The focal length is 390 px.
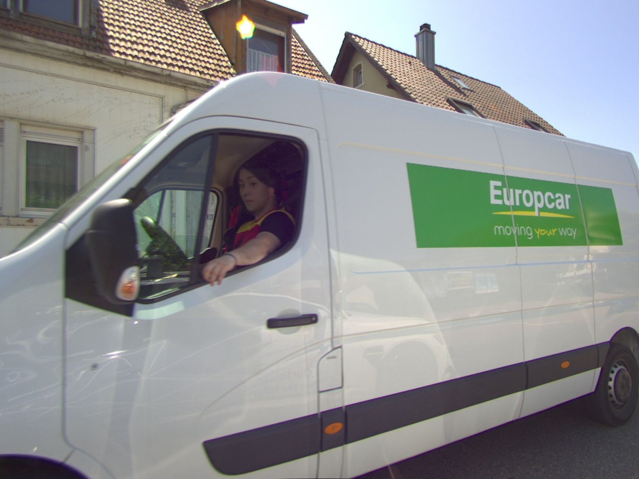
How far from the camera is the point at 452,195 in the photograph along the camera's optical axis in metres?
2.53

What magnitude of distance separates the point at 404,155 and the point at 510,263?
1.08m

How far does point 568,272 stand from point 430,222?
1456 mm

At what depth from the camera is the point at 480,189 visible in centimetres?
268

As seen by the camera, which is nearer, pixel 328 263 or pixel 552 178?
pixel 328 263

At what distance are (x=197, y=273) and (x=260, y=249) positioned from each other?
0.36 metres

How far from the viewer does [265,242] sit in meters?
1.77

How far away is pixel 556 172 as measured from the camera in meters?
3.18

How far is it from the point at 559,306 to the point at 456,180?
1.32 meters

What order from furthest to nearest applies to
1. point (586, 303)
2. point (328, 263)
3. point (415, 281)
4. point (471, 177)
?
1. point (586, 303)
2. point (471, 177)
3. point (415, 281)
4. point (328, 263)

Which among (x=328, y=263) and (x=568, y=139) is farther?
(x=568, y=139)

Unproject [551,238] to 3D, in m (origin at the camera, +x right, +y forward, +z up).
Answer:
(1.80, 3.02, 0.01)

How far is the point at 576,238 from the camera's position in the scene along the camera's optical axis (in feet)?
10.4

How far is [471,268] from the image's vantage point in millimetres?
2518

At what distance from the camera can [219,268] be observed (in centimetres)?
166

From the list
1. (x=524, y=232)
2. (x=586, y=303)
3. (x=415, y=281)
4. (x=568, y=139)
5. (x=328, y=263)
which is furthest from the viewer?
(x=568, y=139)

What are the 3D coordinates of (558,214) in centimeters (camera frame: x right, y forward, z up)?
(190, 310, 19)

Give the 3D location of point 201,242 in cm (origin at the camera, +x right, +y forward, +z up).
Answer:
(-52, 175, -1)

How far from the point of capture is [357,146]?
2.22 meters

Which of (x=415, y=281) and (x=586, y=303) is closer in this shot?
(x=415, y=281)

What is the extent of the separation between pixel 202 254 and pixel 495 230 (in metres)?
1.98

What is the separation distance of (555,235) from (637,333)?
1.90 metres

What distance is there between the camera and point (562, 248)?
305 centimetres
